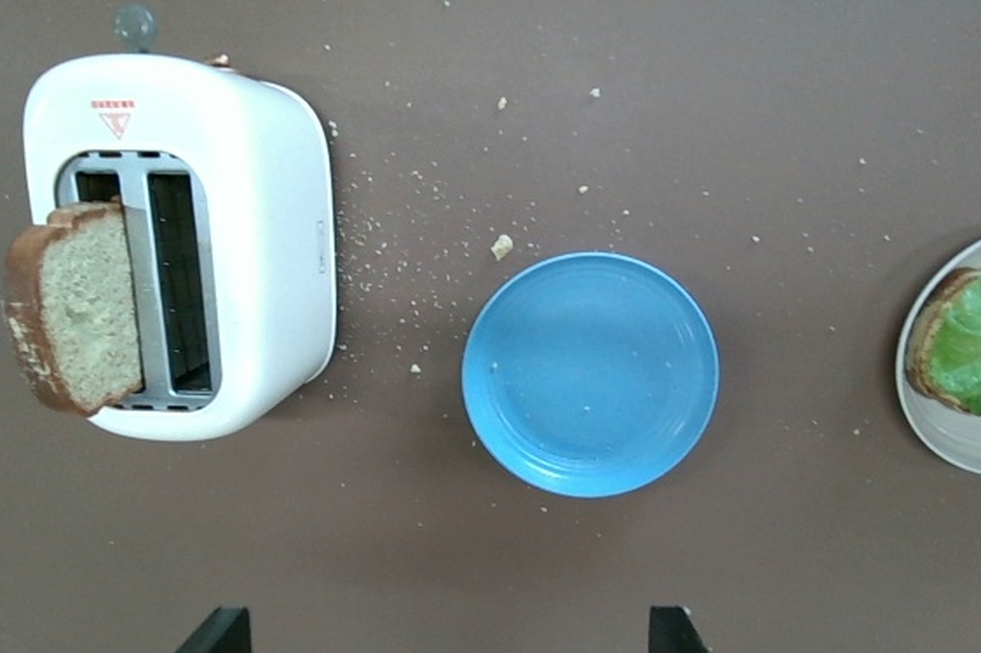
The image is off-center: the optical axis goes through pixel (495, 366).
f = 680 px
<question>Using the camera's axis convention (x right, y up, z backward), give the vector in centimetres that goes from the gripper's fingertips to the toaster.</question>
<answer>(-14.3, 17.5, -20.0)</answer>
